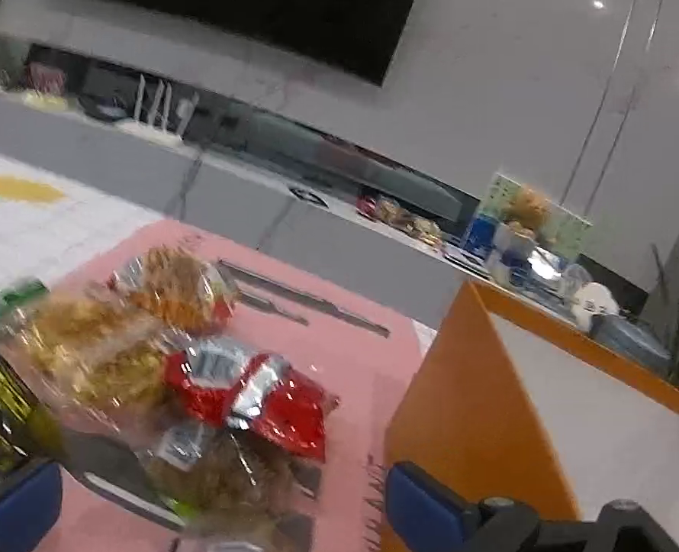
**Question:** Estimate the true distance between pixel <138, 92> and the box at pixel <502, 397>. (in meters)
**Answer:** Approx. 1.7 m

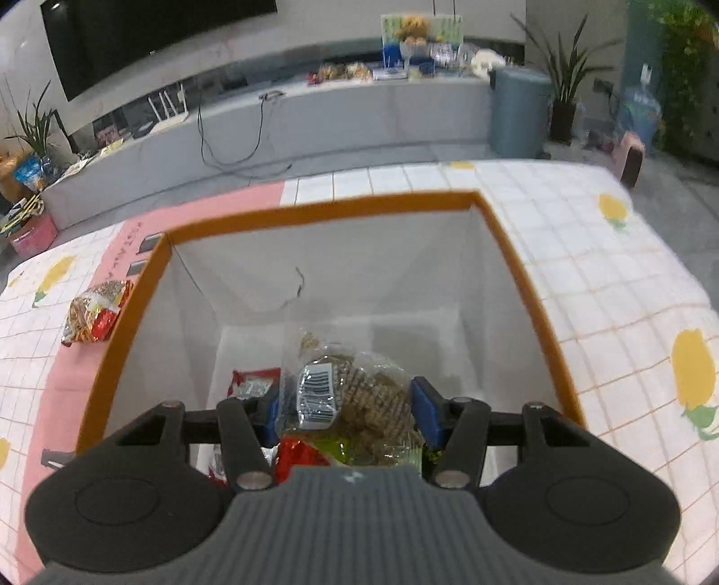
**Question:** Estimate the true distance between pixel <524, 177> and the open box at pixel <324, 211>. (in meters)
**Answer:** Approx. 0.3 m

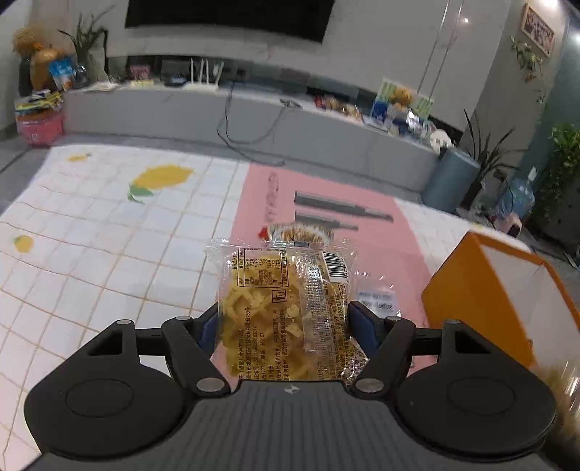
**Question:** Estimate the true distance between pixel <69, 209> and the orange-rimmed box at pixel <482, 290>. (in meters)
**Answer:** Approx. 0.5 m

